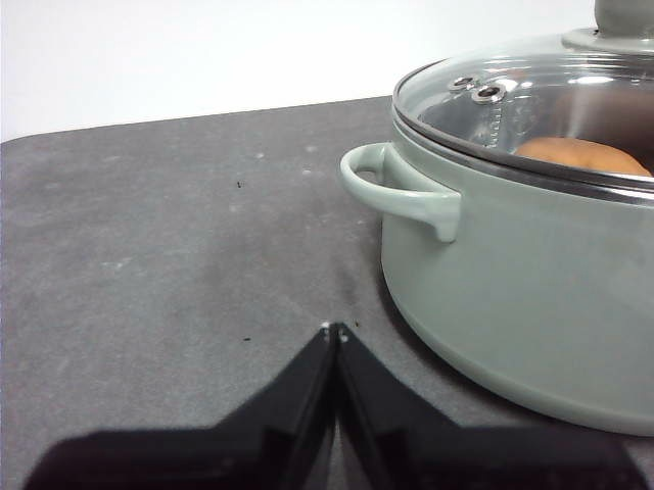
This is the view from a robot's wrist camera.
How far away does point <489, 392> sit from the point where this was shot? 25.6 cm.
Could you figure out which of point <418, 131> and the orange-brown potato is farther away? The orange-brown potato.
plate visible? No.
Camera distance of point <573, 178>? 16.5 cm.
